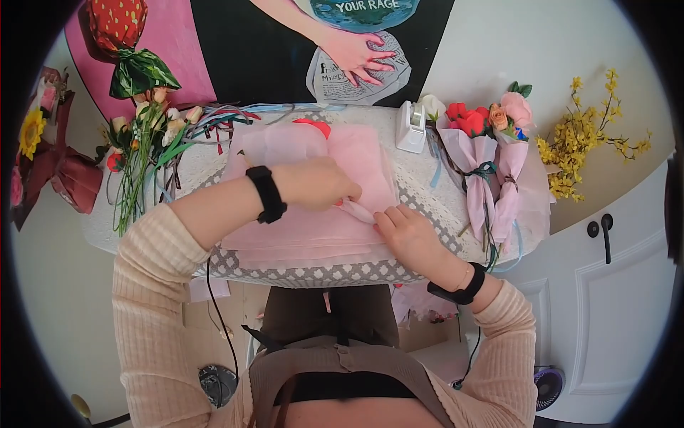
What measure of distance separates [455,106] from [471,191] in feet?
0.711

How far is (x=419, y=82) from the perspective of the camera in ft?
1.313

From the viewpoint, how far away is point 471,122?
381mm

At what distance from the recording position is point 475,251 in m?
0.362

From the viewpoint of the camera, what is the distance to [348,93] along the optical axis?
0.431 metres

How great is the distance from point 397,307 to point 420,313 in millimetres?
138

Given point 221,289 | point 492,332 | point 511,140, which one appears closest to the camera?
point 492,332

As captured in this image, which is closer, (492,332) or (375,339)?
(492,332)

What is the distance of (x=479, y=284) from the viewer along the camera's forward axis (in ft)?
0.885

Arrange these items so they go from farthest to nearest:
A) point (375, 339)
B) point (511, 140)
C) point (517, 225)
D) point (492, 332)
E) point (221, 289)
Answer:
point (221, 289), point (375, 339), point (517, 225), point (511, 140), point (492, 332)

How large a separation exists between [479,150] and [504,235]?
182 mm

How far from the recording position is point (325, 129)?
365mm

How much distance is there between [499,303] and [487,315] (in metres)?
0.028

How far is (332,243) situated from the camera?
0.334 m

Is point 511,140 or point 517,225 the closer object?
point 511,140

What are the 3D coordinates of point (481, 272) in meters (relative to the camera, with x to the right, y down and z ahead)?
(0.204, 0.097, 0.281)

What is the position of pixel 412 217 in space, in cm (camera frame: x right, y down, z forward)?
(9.0, 1.1, 29.9)

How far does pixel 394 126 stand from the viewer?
45.6 cm

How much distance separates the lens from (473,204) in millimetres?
375

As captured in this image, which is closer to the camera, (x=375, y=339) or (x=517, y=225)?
(x=517, y=225)

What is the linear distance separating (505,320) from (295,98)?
593 millimetres

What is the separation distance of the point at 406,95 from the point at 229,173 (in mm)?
405

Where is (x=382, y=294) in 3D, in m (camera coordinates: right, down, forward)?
(0.111, 0.271, 0.656)
